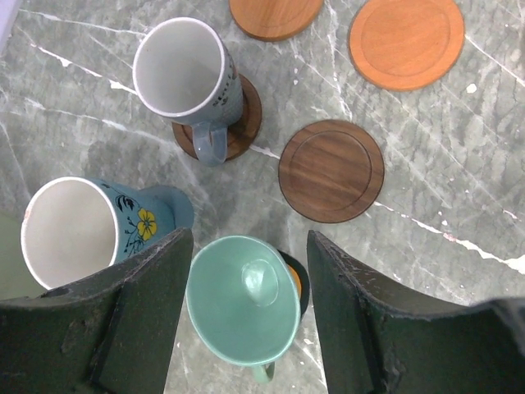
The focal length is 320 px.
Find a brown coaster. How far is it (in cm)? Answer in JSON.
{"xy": [330, 164], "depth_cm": 27.8}
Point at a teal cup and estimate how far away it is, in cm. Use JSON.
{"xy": [241, 290], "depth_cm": 28.9}
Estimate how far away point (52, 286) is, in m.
0.222
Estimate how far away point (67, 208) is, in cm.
24.6
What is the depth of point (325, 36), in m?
0.289
